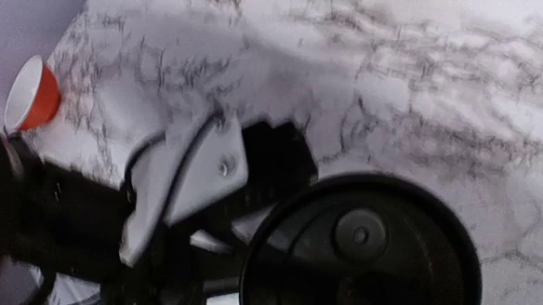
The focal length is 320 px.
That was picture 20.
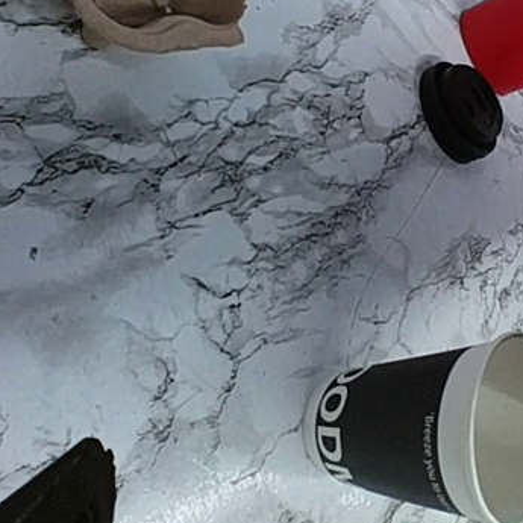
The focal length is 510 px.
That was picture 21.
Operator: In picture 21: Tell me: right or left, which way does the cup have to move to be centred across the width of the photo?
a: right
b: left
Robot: b
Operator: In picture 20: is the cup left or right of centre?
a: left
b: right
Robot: a
